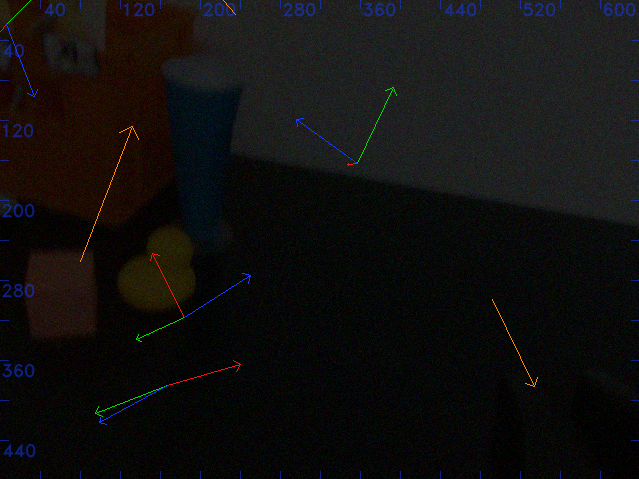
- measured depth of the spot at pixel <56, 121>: 16.5 inches
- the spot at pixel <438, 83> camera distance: 21.4 inches
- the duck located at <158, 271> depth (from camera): 15.4 inches
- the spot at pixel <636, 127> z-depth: 21.6 inches
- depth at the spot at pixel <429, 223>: 21.4 inches
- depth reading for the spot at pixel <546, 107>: 21.5 inches
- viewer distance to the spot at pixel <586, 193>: 23.2 inches
